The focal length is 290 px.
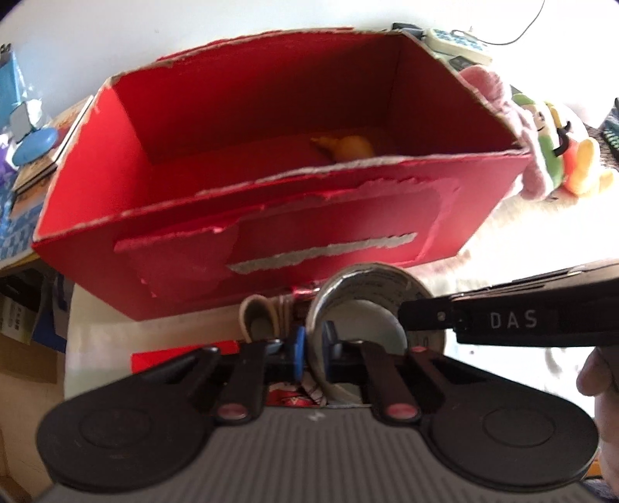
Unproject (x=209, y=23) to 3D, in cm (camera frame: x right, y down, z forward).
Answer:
(-24.5, -51.6, 43.8)

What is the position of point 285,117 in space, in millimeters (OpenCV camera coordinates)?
(-37, -149, 274)

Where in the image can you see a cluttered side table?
[27, 216]

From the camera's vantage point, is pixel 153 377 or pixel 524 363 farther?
pixel 524 363

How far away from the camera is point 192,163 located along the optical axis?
0.282 meters

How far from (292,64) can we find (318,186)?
0.595ft

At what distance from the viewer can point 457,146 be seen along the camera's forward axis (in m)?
0.206

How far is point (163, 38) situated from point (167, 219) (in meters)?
0.640

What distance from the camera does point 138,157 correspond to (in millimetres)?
246

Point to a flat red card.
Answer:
(171, 353)

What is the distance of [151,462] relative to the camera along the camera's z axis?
40 mm

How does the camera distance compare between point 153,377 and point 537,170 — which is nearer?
point 153,377

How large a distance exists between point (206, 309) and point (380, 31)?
0.974 ft

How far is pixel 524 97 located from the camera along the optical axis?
0.275 meters

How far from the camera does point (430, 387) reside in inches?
2.82

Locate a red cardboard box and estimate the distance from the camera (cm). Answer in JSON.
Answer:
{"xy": [270, 240], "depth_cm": 15.0}

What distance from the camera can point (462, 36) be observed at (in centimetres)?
50.1

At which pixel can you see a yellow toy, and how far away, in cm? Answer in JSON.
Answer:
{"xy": [348, 147], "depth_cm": 26.9}

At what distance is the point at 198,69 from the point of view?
0.662 ft

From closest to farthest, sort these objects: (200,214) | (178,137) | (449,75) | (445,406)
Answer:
(445,406), (200,214), (449,75), (178,137)

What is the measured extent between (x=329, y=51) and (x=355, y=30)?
3.3cm
